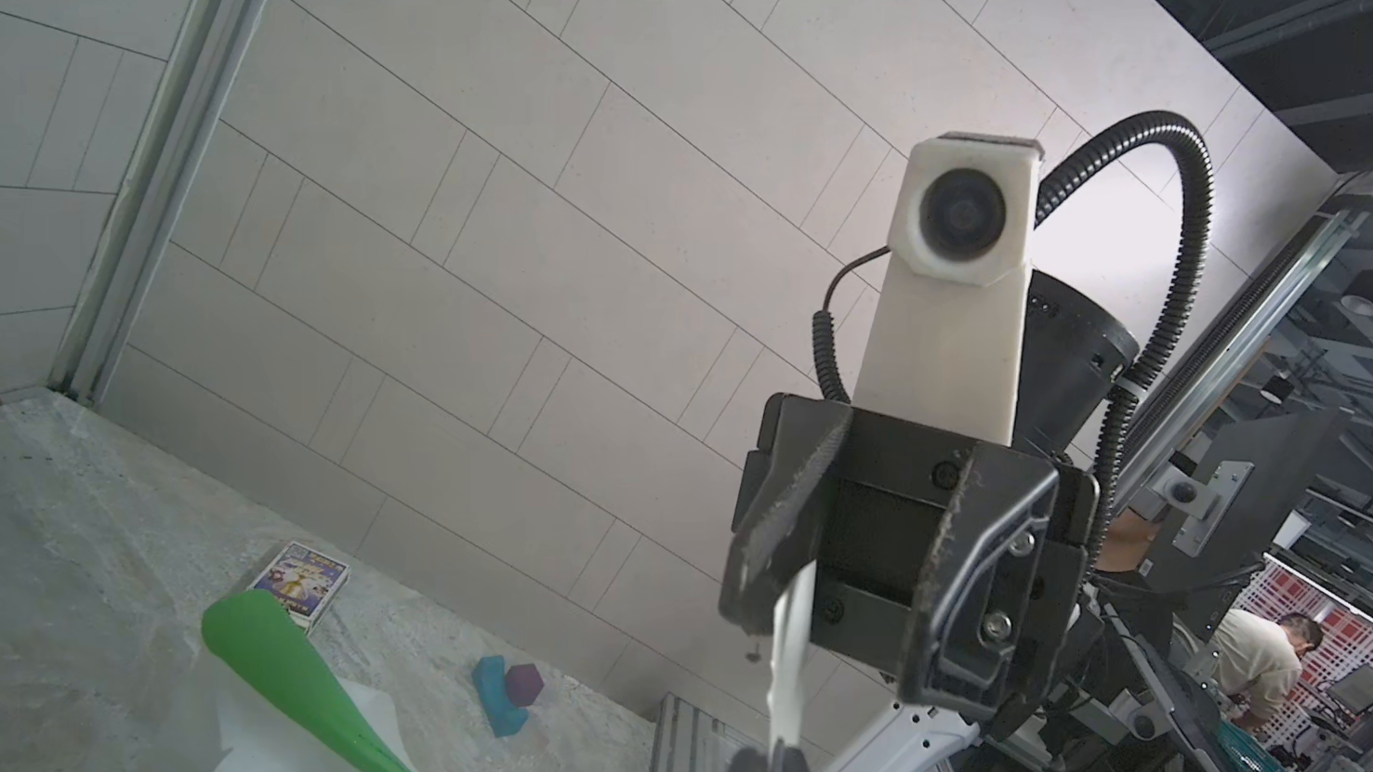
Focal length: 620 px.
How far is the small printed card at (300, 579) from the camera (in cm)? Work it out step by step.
Real size ≈ 6.4 cm
Endpoints: (274, 559), (329, 601)
Size in the image = sqrt((329 - 274)^2 + (601 - 559)^2) = 69 px
Distance = focal length * real size / size in the image = 620 * 6.4 / 69 = 57.5 cm
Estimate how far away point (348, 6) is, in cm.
57.7
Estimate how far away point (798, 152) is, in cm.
63.7
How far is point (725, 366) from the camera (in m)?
0.69
